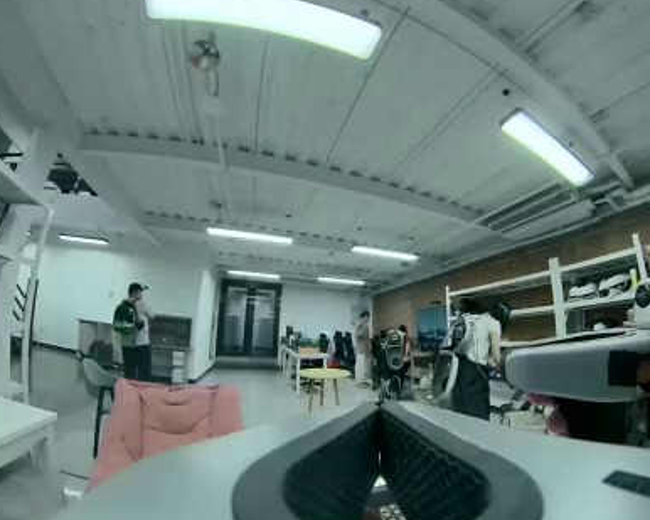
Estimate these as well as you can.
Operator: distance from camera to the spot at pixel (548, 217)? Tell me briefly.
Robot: About 256 cm.
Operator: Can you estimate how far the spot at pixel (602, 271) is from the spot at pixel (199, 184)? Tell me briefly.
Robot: Roughly 541 cm in a straight line.
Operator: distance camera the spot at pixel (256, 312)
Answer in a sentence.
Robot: It's 617 cm away.
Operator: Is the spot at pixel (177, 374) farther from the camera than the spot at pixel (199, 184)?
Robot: Yes.
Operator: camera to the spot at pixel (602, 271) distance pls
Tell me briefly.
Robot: 205 cm, roughly.
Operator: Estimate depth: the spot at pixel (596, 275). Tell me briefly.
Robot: About 213 cm from the camera.
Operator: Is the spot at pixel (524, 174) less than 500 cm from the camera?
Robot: Yes.
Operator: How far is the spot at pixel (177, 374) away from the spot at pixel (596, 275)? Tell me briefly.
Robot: roughly 705 cm
